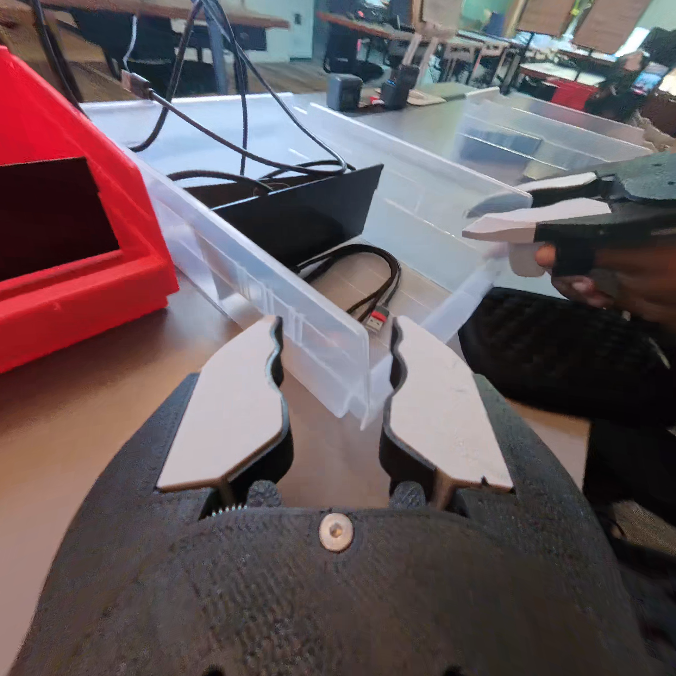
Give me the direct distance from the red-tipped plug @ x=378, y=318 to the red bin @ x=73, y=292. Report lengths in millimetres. 203
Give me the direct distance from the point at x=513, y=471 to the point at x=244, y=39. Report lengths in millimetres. 2308
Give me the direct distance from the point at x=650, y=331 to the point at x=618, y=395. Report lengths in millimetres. 103
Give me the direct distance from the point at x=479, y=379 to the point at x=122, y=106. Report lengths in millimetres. 330
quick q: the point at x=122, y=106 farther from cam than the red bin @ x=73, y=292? Yes
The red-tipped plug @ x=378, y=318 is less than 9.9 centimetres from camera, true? No
